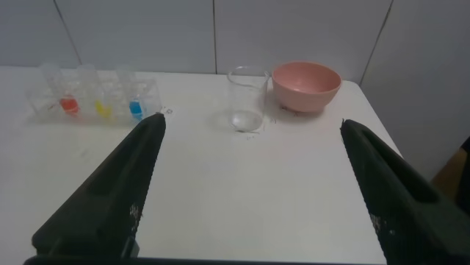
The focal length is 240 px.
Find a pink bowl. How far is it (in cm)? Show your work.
Position in the image: (305, 81)
Edge pixels: (273, 86), (339, 86)
Size in the image = 339 - 273 = 66 px
True size ≈ 14.2 cm
Distance from the camera = focal length · true size / size in the image = 240 · 14.2 / 66 = 51.6 cm
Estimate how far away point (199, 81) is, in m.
0.646
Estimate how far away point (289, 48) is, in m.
0.613
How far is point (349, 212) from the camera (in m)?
0.348
